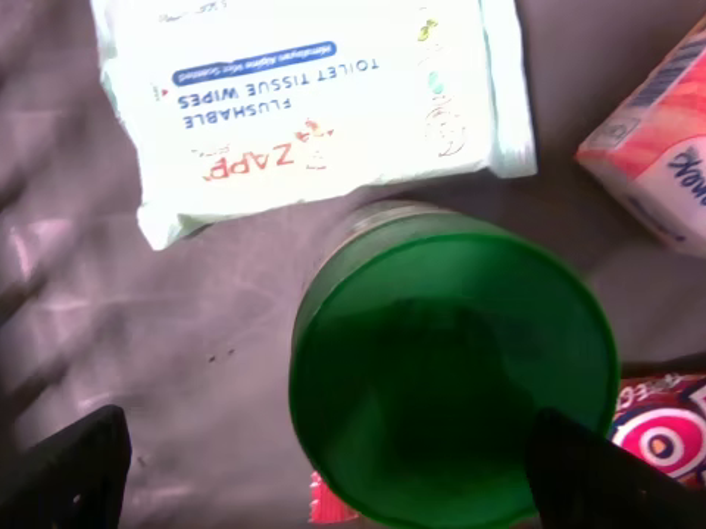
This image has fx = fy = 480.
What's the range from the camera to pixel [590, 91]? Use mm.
Depth: 163 mm.
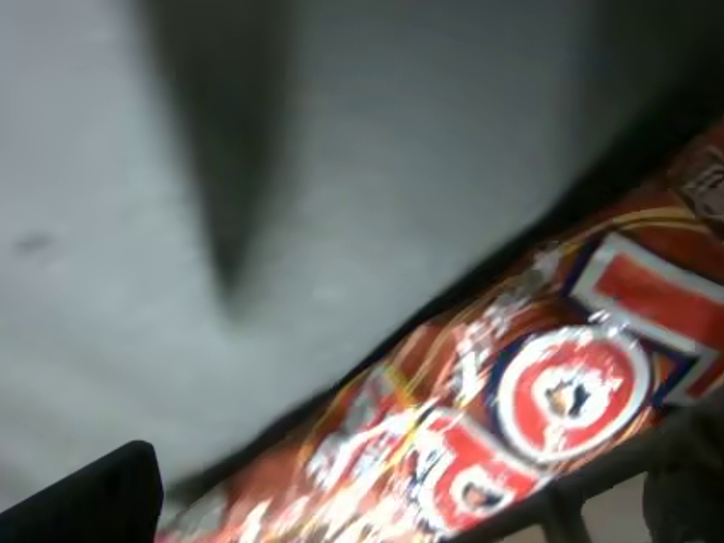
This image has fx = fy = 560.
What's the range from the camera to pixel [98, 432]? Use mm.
Depth: 147 mm.
